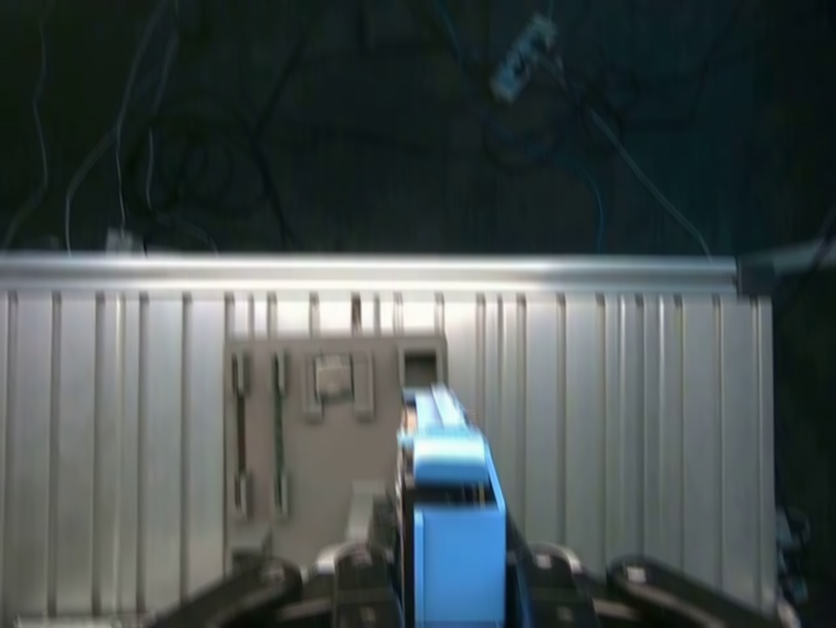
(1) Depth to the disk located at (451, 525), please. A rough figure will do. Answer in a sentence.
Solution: The camera is separated from the disk located at (451, 525) by 0.11 metres.
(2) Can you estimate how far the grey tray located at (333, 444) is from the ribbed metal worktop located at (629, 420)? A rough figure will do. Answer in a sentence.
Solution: The ribbed metal worktop located at (629, 420) and the grey tray located at (333, 444) sit about 0.29 metres from each other.
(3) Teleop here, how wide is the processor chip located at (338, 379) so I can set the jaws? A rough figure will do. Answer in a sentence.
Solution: The estimated width of the processor chip located at (338, 379) is 0.03 metres.
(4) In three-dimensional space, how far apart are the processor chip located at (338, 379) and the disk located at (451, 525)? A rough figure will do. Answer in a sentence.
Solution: Going straight from the processor chip located at (338, 379) to the disk located at (451, 525) covers 0.38 metres.
